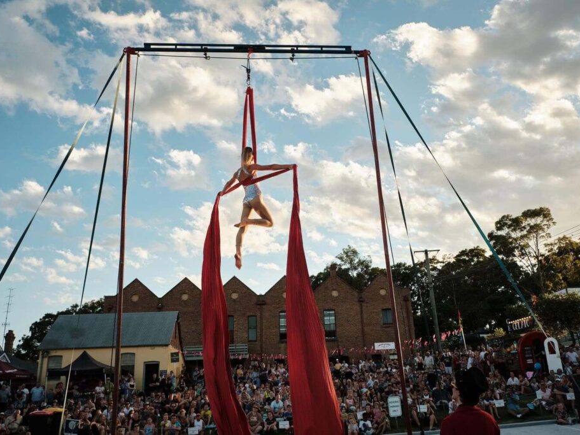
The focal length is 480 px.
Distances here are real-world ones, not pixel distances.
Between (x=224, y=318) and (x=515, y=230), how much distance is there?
100 ft

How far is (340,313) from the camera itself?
29986mm

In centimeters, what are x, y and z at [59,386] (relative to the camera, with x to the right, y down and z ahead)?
(-816, 598, 1685)

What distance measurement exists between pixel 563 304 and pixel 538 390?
10.6m

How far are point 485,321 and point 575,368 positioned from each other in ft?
92.5

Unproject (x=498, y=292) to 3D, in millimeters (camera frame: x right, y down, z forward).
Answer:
(17460, 6252, 39949)

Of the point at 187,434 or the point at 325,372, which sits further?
the point at 187,434

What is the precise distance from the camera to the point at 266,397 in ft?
48.1

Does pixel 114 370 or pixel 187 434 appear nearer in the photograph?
pixel 114 370

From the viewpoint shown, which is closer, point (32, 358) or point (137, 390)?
point (137, 390)

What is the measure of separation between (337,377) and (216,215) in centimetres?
1317

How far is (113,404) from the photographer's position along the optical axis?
20.6 ft

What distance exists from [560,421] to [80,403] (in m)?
13.1

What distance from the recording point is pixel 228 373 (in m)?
5.97

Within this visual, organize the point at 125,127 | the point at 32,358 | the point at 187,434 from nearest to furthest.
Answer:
the point at 125,127 < the point at 187,434 < the point at 32,358

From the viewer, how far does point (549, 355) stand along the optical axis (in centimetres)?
1503

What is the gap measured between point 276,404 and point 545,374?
8848mm

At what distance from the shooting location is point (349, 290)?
30.5 meters

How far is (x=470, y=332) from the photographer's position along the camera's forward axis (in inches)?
1585

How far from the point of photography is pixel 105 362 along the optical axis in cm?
2343

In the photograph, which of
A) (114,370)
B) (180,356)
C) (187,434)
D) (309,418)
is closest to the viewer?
(309,418)

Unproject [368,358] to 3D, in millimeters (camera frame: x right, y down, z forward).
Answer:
(4779, 8521, 28831)

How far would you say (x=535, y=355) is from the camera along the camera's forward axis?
1594 cm
